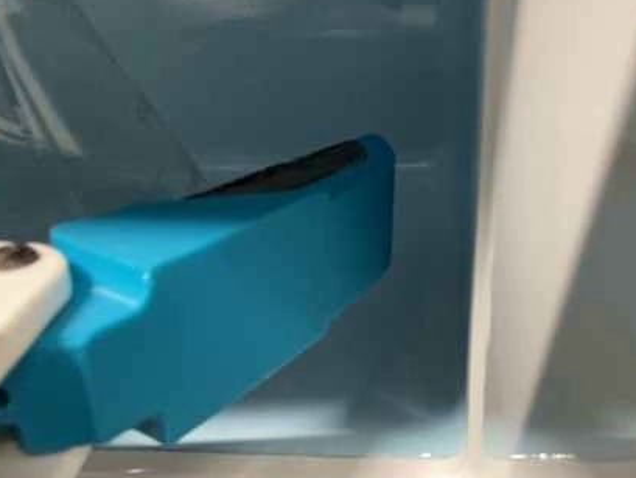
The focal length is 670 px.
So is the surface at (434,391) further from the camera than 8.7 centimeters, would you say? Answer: Yep.
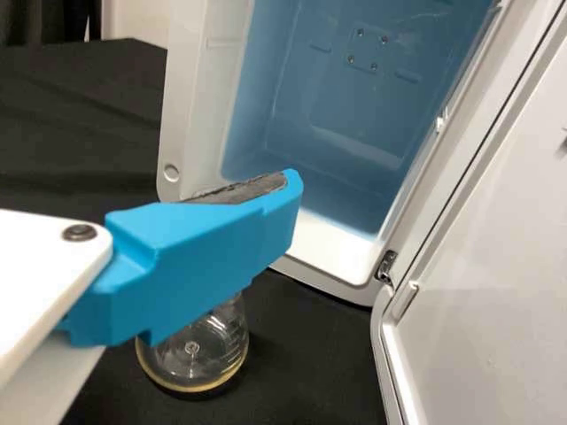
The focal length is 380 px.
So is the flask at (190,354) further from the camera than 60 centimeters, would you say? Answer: Nope.
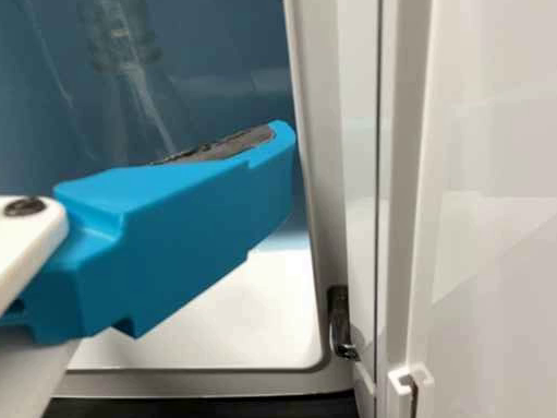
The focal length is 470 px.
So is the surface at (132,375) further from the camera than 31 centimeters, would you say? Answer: Nope.
